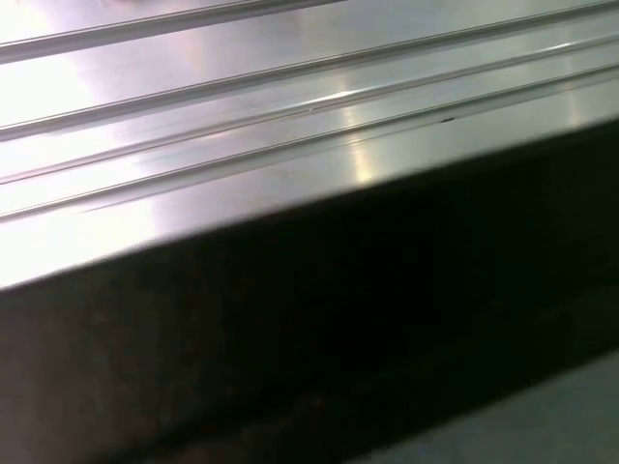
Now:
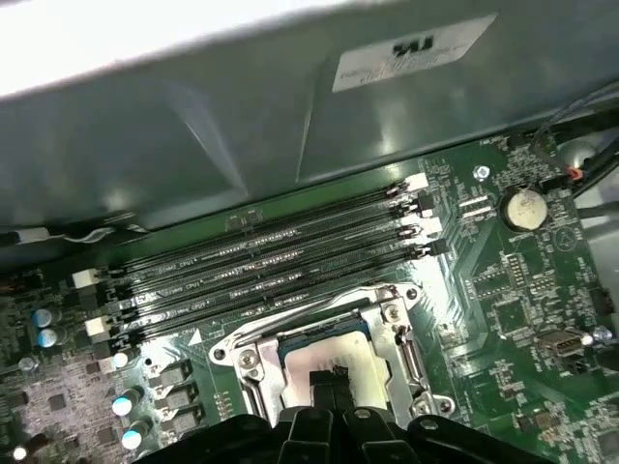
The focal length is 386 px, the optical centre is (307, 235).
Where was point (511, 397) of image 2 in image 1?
out of view
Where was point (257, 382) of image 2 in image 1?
out of view
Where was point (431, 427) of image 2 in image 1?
on the gripper
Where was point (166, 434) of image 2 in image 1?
out of view
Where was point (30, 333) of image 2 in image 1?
out of view
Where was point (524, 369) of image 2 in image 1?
out of view
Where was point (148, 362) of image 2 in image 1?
out of view
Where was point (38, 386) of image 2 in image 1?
out of view
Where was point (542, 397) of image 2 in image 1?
out of view
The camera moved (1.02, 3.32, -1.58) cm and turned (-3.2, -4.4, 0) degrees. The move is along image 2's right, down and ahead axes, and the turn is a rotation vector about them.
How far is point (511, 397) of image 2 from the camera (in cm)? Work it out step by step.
Match in image 1: out of view, so can't triangulate
Depth ≈ 18.5 cm
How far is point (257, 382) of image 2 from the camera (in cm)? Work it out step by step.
Match in image 1: out of view, so can't triangulate
Depth ≈ 17.2 cm
